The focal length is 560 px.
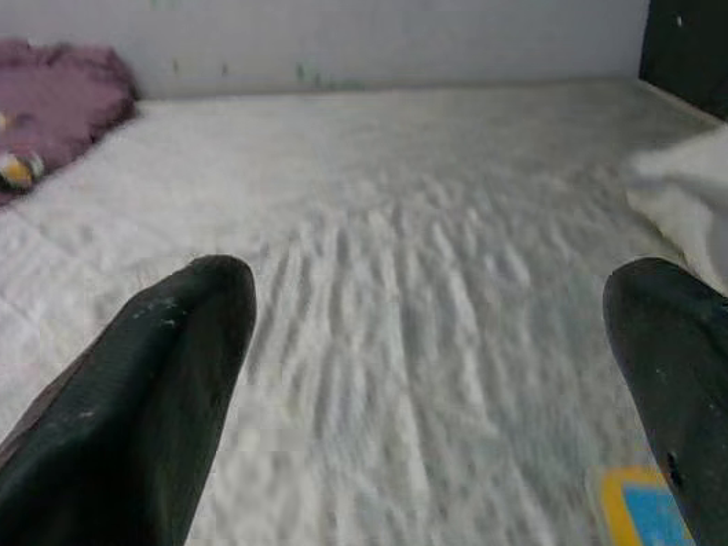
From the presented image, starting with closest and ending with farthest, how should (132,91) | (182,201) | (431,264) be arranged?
(431,264)
(182,201)
(132,91)

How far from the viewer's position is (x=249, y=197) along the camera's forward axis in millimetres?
839

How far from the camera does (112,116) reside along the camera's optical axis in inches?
46.56

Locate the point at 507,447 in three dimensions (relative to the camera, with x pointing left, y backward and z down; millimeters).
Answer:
(-106, -412, 129)

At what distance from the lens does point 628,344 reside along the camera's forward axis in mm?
94

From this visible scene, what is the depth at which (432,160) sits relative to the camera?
91.9cm

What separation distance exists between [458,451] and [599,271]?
30.3 centimetres

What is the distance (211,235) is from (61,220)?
0.24m

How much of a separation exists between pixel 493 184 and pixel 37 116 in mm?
938

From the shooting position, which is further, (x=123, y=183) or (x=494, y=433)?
(x=123, y=183)

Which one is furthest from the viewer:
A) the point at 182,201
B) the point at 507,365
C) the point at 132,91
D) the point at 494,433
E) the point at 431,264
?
the point at 132,91

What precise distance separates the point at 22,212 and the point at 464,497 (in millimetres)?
776

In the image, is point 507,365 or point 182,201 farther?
point 182,201

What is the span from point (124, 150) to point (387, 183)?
1.763 feet

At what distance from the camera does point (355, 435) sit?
43.4 cm

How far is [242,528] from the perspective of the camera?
14.73 inches

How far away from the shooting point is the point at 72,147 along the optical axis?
41.19 inches

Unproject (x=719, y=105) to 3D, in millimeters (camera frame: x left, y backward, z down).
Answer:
(-667, -998, -316)

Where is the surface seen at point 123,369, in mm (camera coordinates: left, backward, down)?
(27, -65, 11)

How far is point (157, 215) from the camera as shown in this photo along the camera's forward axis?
81.0 cm

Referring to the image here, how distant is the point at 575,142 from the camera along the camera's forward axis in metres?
0.95

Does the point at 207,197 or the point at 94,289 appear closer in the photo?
the point at 94,289

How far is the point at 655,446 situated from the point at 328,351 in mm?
446
